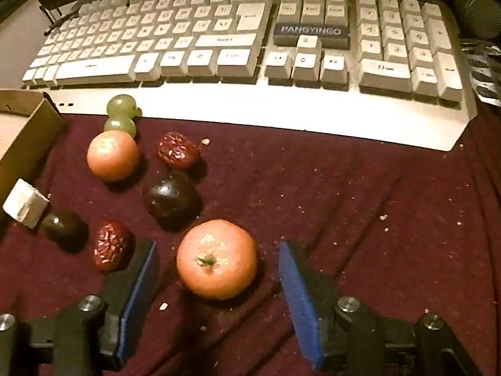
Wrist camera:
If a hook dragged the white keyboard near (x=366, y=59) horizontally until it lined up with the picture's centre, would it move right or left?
Left
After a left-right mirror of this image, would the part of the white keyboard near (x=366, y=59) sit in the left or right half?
Left
